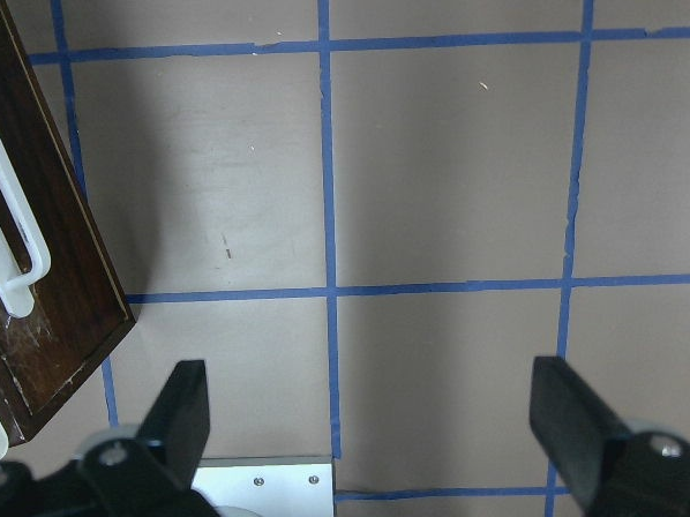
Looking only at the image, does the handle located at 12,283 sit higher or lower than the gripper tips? higher
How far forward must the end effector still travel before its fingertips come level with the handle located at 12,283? 19.0 cm
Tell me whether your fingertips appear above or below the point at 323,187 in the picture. below
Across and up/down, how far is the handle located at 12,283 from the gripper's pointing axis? 22.6 cm to the left, then 3.2 cm down
